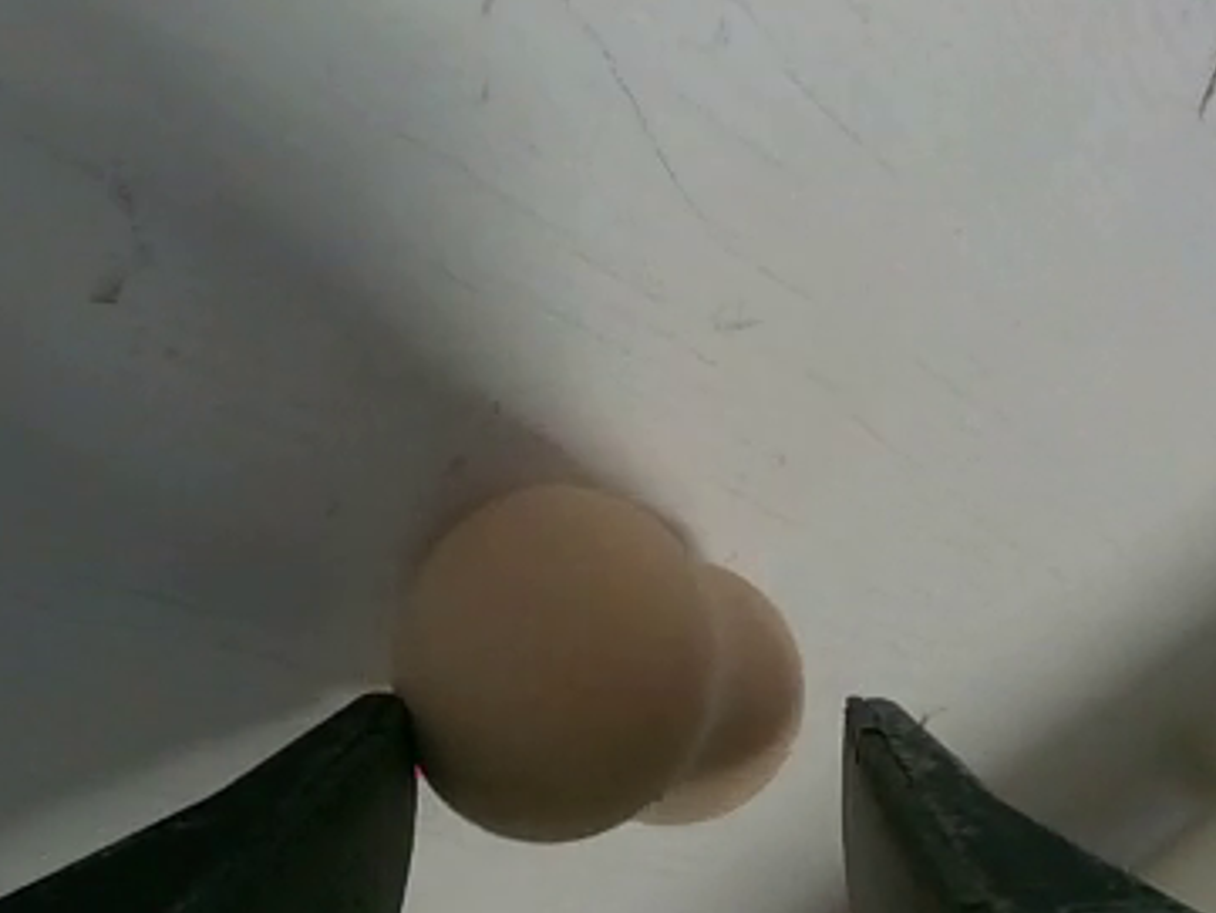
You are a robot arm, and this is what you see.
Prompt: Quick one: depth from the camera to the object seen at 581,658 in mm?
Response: ~138 mm.

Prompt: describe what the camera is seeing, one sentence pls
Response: Two dark gripper jaws reach in over a scuffed whitish surface, with two overlapping smooth tan rounded shapes between them.

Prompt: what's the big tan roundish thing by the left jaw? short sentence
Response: It's a smooth, egg-like rounded shape, but I can't tell exactly what it is.

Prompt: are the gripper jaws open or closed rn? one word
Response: Open

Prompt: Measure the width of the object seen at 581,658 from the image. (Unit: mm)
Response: ~38 mm.

